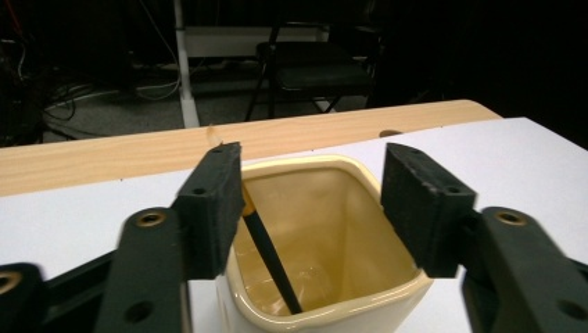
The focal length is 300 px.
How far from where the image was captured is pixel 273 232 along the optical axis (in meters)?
0.181

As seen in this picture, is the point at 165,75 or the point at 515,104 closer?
the point at 515,104

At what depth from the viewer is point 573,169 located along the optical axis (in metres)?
0.385

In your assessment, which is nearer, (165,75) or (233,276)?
(233,276)

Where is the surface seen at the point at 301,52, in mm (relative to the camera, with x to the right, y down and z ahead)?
(32, -464, 1218)

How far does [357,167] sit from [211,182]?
3.76 inches

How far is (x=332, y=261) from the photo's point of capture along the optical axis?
0.660ft

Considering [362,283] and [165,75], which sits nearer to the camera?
[362,283]

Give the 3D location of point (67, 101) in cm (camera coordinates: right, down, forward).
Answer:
(-114.3, -32.6, 150.6)

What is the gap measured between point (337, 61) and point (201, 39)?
2.248ft

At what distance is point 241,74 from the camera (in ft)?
6.456

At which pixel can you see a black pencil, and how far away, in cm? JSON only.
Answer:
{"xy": [272, 261], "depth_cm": 12.4}

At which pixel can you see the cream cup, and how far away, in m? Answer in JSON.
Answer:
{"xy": [333, 229], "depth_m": 0.187}

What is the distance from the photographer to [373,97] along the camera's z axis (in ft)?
3.787

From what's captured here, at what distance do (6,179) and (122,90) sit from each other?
1468mm

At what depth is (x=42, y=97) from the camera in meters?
1.409

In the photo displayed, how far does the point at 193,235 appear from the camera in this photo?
77 mm

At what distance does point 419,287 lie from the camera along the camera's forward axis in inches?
4.28

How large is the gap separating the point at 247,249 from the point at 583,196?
398mm
